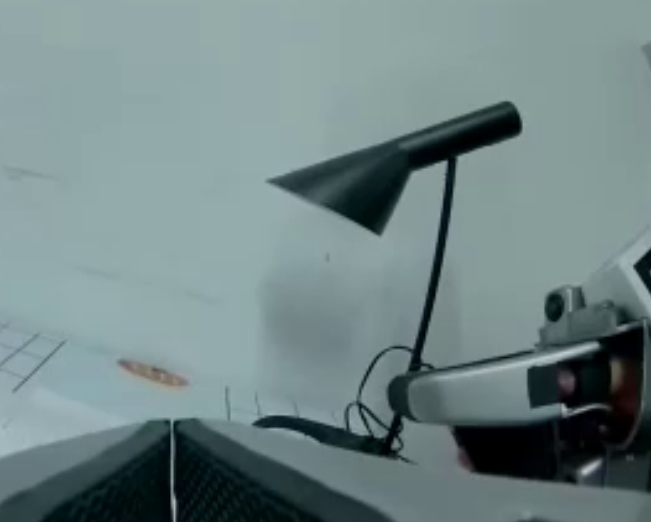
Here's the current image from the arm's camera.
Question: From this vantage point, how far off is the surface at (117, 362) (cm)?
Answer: 55.5 centimeters

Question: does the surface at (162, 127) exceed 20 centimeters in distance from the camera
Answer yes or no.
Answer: yes

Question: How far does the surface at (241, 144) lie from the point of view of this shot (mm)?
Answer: 605 millimeters

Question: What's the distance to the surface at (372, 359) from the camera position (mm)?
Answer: 697 millimeters

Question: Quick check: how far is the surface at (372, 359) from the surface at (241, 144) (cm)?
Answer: 44.0 centimeters

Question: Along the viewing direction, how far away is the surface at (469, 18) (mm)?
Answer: 674 millimeters

